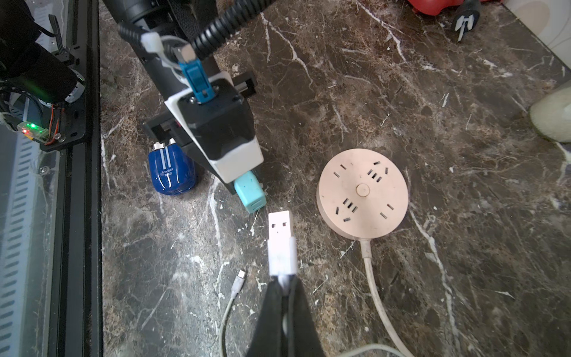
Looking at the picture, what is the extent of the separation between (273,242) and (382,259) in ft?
0.627

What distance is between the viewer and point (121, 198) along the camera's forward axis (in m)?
0.279

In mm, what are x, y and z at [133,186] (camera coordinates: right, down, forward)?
(-215, 11, 283)

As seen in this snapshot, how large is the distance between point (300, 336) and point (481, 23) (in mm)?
515

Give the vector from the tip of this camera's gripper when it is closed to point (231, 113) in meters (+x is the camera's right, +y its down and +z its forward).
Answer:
(-0.034, -0.087, 0.028)

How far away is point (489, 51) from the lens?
31.8 centimetres

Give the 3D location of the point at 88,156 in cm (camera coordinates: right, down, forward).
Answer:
(-29.9, -3.1, 30.3)

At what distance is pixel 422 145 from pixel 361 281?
189 millimetres

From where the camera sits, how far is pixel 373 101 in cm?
30.2

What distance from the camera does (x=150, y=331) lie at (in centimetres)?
22.6

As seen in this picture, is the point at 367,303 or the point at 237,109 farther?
the point at 367,303

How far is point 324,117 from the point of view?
29.8 cm

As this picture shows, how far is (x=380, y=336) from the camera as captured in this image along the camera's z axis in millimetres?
211

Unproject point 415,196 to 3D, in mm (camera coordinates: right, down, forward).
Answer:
(167, 22, 254)

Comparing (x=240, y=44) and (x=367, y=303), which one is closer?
(x=367, y=303)

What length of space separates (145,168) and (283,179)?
0.203 meters

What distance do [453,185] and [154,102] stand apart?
45.4cm

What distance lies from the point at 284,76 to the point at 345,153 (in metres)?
0.167

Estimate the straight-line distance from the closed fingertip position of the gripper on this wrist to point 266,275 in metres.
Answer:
0.154

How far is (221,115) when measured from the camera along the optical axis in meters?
0.122

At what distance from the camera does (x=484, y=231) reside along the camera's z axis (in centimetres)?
23.7

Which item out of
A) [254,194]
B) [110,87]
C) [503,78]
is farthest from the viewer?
[110,87]

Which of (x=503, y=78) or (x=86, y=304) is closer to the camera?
(x=86, y=304)

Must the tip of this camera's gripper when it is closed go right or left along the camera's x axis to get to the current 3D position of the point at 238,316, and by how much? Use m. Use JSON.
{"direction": "left", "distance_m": 0.053}

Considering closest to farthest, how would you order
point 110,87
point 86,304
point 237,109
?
point 237,109 < point 86,304 < point 110,87

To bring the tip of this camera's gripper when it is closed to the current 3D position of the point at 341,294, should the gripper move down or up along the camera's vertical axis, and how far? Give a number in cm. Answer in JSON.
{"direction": "down", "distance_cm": 7.3}

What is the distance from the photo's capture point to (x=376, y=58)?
1.072 ft
